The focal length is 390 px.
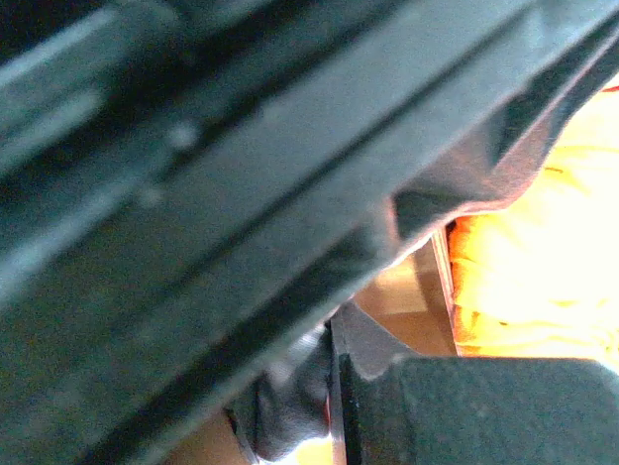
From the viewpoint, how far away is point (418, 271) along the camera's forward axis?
172 mm

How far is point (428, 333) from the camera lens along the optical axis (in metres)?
0.180

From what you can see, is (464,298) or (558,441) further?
(464,298)

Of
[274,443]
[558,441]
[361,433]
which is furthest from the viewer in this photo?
[274,443]

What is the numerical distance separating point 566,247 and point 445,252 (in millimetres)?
34

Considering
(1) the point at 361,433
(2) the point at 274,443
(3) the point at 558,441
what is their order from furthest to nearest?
(2) the point at 274,443
(1) the point at 361,433
(3) the point at 558,441

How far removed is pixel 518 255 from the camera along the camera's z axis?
11.4cm

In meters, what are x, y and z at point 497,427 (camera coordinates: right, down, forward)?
(0.015, 0.015, 0.030)

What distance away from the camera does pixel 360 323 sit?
0.308 ft

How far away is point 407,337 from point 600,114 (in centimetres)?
11.8

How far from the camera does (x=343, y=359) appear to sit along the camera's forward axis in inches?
2.81

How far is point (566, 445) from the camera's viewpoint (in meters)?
0.029

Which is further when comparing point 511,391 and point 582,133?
point 582,133

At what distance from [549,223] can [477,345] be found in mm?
42

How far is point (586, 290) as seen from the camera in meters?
0.113

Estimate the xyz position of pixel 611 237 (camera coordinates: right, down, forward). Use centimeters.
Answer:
(8.7, 0.1, 10.9)

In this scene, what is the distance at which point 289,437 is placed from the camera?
0.329 feet

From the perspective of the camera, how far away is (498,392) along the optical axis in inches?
1.24

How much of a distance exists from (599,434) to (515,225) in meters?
0.095

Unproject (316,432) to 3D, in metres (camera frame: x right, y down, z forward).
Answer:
(0.002, 0.052, 0.100)

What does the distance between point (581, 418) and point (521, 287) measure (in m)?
0.095

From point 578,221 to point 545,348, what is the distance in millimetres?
39

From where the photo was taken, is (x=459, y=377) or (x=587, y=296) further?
(x=587, y=296)
